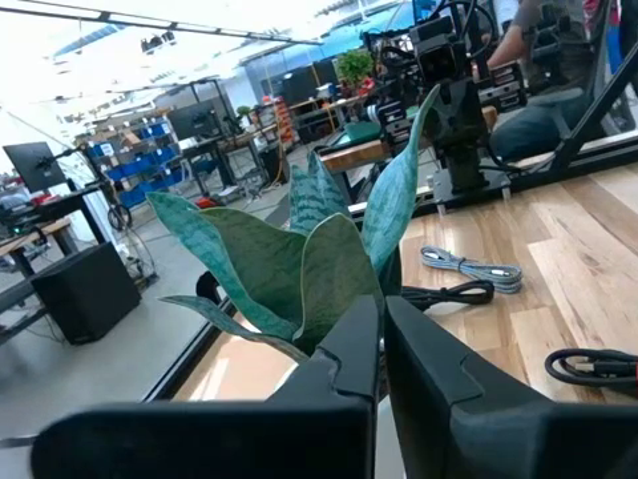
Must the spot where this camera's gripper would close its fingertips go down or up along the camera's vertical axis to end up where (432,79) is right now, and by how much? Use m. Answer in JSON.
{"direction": "up", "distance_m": 0.239}

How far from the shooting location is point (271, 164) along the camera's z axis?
5.64m

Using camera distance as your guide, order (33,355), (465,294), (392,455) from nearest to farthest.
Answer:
1. (392,455)
2. (465,294)
3. (33,355)

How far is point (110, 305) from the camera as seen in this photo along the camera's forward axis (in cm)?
329.5

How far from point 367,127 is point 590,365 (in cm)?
174.9

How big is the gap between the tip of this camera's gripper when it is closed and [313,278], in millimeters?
83

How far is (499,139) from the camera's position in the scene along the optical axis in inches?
26.82

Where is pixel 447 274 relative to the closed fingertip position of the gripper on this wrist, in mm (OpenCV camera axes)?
(140, 23, 412)

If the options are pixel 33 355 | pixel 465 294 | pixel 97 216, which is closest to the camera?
pixel 465 294

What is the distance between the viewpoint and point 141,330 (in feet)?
10.03

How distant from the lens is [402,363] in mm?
80

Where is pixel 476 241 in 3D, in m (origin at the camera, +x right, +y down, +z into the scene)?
(0.215, 0.003, 0.573)

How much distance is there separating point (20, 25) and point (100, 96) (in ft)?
3.08

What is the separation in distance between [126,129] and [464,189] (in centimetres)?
539.3

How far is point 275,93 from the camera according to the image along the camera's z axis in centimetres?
542.7

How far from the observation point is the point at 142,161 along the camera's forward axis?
533.9 centimetres

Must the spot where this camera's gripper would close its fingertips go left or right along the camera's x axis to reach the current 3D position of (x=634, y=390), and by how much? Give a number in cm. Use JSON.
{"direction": "right", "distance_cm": 19.5}

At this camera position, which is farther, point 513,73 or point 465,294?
point 513,73

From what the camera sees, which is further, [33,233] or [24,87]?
[24,87]

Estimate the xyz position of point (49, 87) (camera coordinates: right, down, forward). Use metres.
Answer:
(-2.965, -1.682, 4.962)

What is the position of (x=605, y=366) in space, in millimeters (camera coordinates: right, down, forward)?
(206, 91, 292)

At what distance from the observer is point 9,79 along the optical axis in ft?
15.53

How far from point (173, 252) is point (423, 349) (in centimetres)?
482.7

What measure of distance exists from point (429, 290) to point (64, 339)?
11.973 feet

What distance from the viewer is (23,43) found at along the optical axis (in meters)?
4.79

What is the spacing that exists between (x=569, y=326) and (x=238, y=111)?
5571 millimetres

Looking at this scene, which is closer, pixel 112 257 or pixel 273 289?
pixel 273 289
